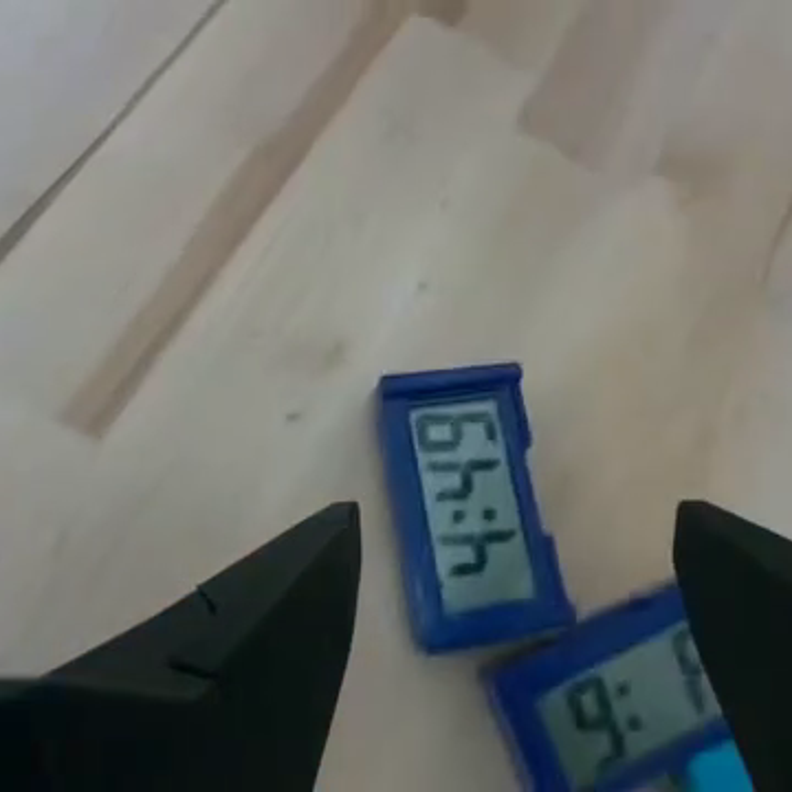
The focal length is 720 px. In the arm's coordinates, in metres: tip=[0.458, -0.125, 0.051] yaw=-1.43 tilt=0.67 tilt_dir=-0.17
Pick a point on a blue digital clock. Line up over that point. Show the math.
Blue digital clock: pixel (485, 590)
Going straight down, the gripper lands at: (450, 554)
Offset right in the picture ≈ 0.007 m
Offset up in the picture ≈ -0.008 m
Picture right, in the arm's axes = (cos(yaw), sin(yaw)) = (cos(-1.43), sin(-1.43)) = (0.140, -0.990)
Picture up, in the arm's axes = (-sin(yaw), cos(yaw)) = (0.990, 0.140)
Move = offset right * picture right + offset up * picture up = 0.007 * (0.140, -0.990) + (-0.008) * (0.990, 0.140) = (-0.007, -0.008) m
Goal = tip + move = (0.458, -0.125) + (-0.007, -0.008) = (0.451, -0.133) m
Length of the move = sqrt((-0.007)^2 + (-0.008)^2) = 0.011 m
Lined up to begin with (within 0.02 m)? 0.011 < 0.02, so yes
